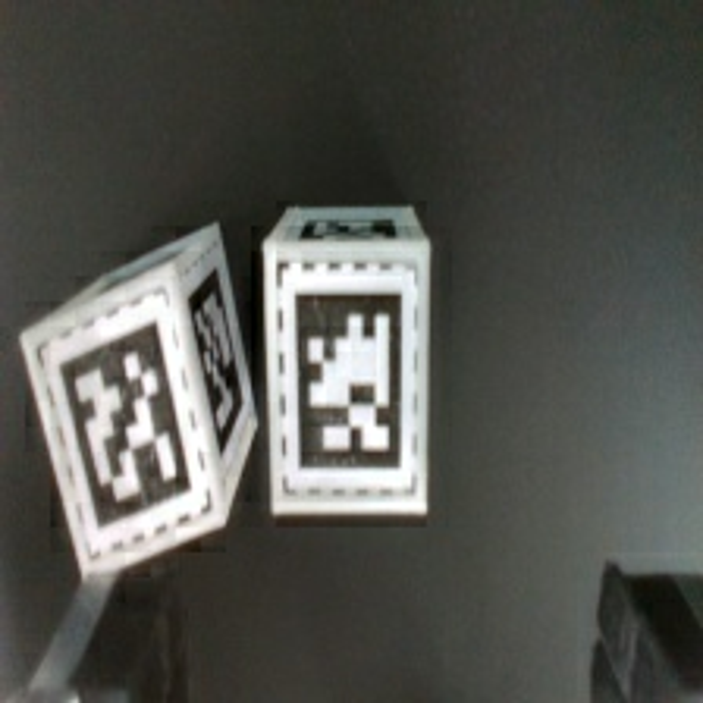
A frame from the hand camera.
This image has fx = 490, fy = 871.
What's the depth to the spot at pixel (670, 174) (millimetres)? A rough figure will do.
118 millimeters
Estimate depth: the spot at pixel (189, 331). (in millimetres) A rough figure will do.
96 millimeters
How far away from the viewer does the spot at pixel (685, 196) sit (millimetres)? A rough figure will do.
119 millimeters
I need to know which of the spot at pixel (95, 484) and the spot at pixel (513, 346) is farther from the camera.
the spot at pixel (513, 346)
